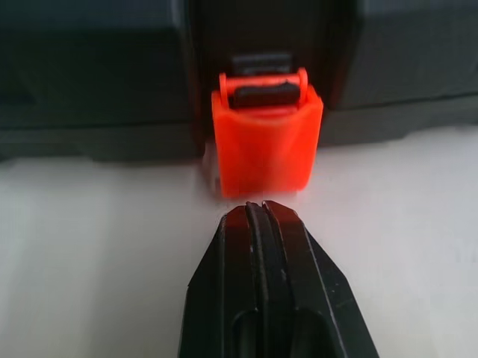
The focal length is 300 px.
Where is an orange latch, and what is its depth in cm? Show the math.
Position in the image: (266, 143)
Edge pixels: (215, 136), (319, 128)
Size in the image = sqrt((319 - 215)**2 + (136 - 128)**2) = 104 px
Real size ~ 2.7 cm
Depth = focal length * real size / size in the image = 300 * 2.7 / 104 = 7.8 cm
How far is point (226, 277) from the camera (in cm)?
5.9
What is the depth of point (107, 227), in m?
0.10
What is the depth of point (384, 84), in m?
0.07
